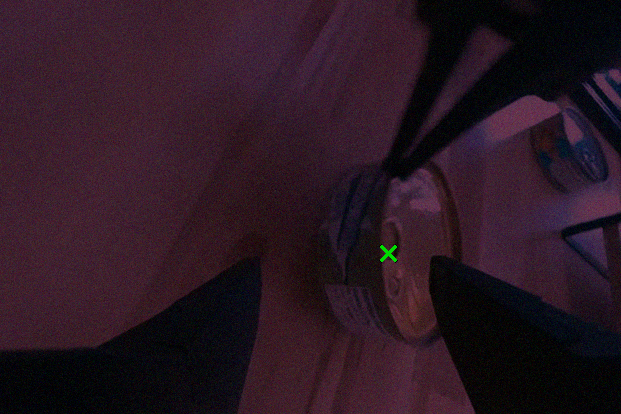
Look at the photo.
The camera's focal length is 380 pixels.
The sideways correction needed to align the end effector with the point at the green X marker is 0.02 m to the right.
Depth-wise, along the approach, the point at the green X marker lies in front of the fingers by 0.04 m.
